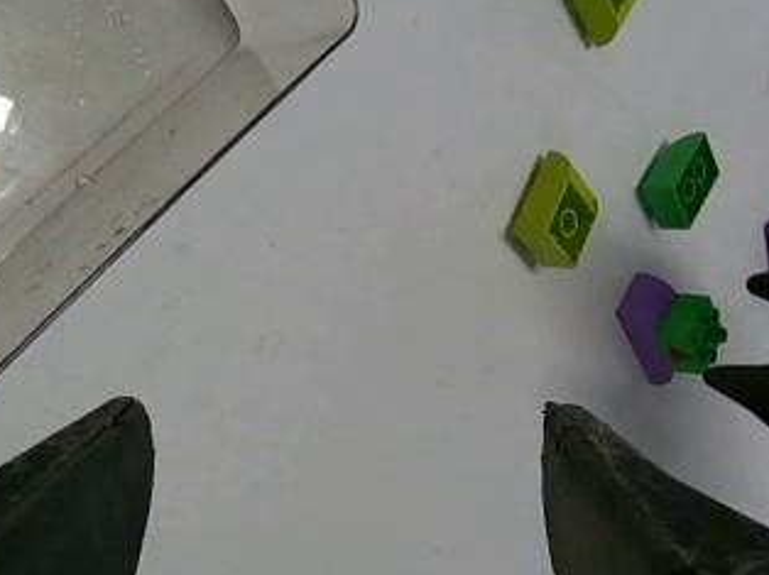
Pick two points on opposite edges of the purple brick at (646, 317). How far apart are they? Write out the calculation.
Actual size ≈ 5.7 cm
Endpoints: (645, 372), (648, 275)
Size in pixels = √((648 − 645)² + (372 − 275)²) = 97 px
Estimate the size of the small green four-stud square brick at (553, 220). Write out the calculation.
Actual size ≈ 4.6 cm
Endpoints: (536, 262), (574, 172)
Size in pixels = √((574 − 536)² + (262 − 172)²) = 98 px
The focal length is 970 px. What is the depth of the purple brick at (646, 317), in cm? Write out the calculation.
Depth = focal length × actual size ÷ size in pixels = 970 × 5.7 ÷ 97 = 57.0 cm
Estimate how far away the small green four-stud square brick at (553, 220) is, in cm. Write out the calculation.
Depth = focal length × actual size ÷ size in pixels = 970 × 4.6 ÷ 98 = 45.5 cm
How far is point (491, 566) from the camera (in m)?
0.469
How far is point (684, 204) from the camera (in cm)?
53.5
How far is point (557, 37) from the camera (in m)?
0.472
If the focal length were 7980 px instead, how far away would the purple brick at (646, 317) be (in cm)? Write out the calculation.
Depth = focal length × actual size ÷ size in pixels = 7980 × 5.7 ÷ 97 = 468.9 cm
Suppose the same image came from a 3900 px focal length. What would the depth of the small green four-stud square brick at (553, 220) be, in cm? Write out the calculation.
Depth = focal length × actual size ÷ size in pixels = 3900 × 4.6 ÷ 98 = 183.1 cm
